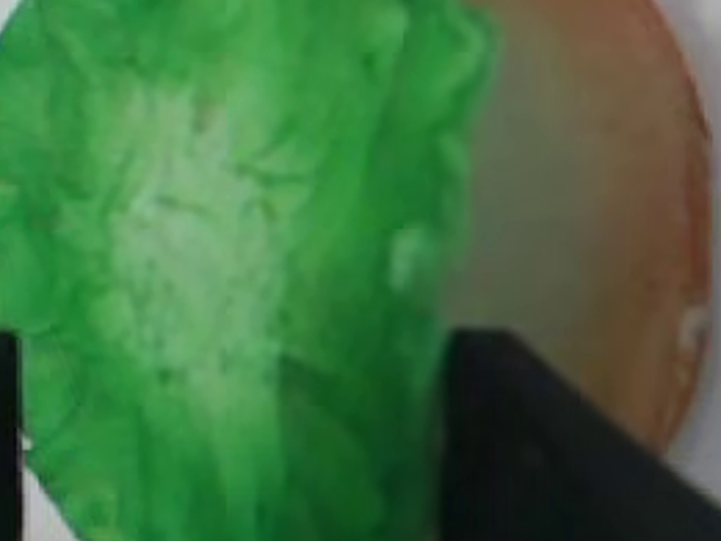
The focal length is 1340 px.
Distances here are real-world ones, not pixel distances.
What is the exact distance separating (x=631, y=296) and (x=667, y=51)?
3.4 cm

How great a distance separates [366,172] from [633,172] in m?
0.065

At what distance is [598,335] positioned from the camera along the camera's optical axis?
16.6 cm

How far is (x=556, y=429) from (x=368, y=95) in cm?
3.2

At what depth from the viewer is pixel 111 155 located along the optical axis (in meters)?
0.118

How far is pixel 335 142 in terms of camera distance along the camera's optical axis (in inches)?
4.42

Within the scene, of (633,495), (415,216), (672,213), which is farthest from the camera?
(672,213)

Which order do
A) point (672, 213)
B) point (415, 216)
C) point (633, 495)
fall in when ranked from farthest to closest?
point (672, 213) → point (415, 216) → point (633, 495)

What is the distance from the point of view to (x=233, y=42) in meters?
0.115

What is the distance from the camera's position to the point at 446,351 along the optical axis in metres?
0.117

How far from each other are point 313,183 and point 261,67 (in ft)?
0.037

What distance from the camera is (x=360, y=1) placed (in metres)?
0.114

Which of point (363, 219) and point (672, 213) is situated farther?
point (672, 213)

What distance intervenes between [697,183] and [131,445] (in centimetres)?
9.2

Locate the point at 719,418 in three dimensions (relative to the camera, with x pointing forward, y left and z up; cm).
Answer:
(19.2, -4.8, -2.0)

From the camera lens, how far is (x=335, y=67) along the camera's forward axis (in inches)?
4.46

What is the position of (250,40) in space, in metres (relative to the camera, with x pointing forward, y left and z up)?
(0.114, 0.009, 0.020)

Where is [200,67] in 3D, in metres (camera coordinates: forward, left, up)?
(0.115, 0.014, 0.018)

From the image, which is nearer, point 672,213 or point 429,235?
point 429,235

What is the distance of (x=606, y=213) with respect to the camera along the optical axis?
6.48 inches

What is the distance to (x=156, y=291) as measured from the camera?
0.115 m
